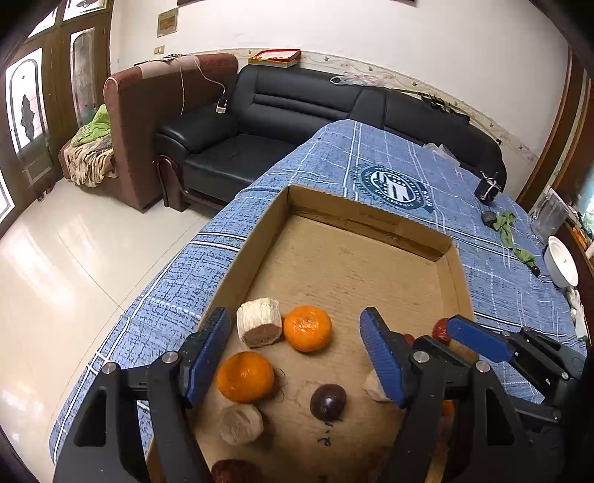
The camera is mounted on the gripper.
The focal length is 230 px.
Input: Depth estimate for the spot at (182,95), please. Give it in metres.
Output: Close to 0.998 metres.
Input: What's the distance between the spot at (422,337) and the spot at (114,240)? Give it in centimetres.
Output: About 155.2 centimetres, straight-line.
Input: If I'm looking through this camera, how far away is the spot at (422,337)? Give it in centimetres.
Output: Its depth is about 11.2 centimetres.
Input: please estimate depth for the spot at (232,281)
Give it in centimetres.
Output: Depth: 15.6 centimetres.
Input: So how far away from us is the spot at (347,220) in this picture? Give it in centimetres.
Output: About 24.3 centimetres.
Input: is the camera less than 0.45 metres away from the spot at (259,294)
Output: Yes
